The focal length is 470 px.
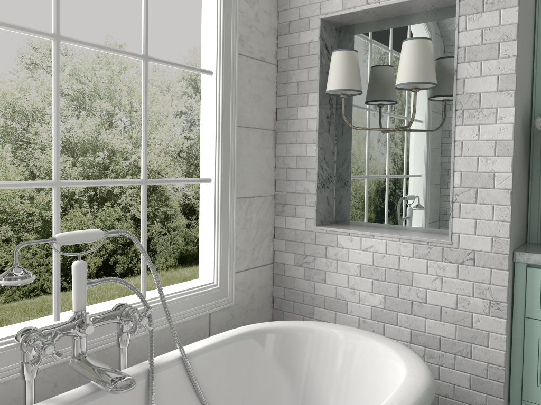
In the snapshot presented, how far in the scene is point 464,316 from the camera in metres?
2.02

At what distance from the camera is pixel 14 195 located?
21.1ft

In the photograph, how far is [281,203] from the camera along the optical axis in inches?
103

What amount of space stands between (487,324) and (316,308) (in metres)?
0.85

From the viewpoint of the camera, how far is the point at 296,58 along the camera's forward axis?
2.53 metres

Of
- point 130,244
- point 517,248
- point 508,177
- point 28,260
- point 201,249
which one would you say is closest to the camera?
point 508,177

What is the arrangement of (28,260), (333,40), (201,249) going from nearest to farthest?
(201,249)
(333,40)
(28,260)

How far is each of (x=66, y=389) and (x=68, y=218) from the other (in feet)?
19.1

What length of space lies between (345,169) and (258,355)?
109 centimetres

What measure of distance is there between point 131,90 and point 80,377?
670 cm

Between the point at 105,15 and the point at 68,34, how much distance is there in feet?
2.45

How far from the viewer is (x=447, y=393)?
208cm

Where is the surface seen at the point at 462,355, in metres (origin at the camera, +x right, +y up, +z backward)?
(0.83, -0.75, -2.03)

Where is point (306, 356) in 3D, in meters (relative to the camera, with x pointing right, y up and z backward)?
(0.16, -0.77, -2.08)

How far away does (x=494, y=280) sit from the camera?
1.95 meters

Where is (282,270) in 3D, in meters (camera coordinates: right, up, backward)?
(0.07, -0.49, -2.62)

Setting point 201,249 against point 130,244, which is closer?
point 201,249

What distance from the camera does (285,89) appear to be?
258cm

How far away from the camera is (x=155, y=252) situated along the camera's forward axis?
837 cm

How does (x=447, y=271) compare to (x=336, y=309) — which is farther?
(x=336, y=309)

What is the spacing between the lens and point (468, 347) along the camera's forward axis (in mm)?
2015

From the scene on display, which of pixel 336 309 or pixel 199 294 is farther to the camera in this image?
pixel 336 309

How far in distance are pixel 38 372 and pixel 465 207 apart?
1772 mm
